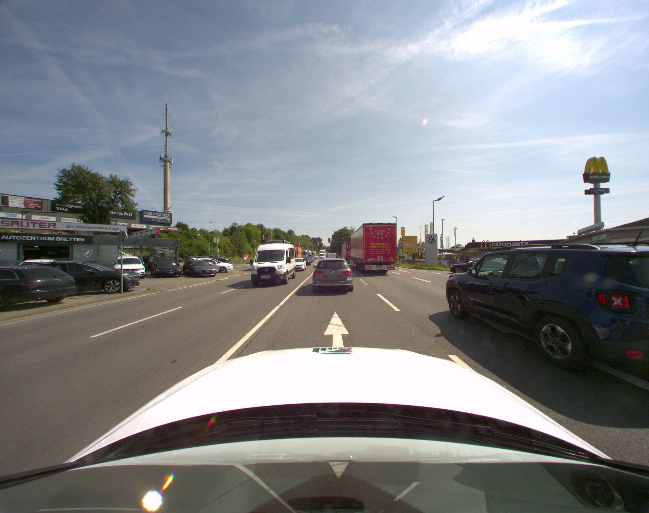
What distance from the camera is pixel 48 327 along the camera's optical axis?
5.98m

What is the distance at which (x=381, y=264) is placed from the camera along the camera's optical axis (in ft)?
68.2

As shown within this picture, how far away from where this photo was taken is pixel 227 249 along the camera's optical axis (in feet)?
196

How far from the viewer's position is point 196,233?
57427 mm

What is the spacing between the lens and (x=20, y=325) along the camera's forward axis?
247 inches

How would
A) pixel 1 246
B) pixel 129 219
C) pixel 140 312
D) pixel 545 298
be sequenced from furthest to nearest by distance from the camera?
1. pixel 129 219
2. pixel 1 246
3. pixel 140 312
4. pixel 545 298

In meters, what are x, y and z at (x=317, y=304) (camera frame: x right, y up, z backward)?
(-0.34, -1.52, -7.53)

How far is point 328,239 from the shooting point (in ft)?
228

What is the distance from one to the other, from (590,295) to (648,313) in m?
0.44

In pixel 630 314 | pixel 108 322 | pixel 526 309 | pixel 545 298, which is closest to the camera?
pixel 630 314

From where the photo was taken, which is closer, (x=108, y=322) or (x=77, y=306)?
(x=108, y=322)

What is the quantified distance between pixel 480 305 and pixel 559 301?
1817 millimetres

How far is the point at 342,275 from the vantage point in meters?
9.50

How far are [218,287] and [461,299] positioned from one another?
12.2 meters

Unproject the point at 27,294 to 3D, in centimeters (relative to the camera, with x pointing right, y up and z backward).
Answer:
(-992, -127, -799)

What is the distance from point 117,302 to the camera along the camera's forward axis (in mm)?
9494

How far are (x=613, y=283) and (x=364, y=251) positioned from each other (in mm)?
15549

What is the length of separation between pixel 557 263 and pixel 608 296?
2.49 feet

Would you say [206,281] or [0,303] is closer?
[0,303]

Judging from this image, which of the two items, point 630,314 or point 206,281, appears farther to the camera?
point 206,281

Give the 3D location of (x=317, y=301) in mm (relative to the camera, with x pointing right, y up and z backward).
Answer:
(-395, -1544, -8189)

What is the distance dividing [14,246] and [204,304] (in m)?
20.7

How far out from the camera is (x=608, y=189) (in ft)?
98.0
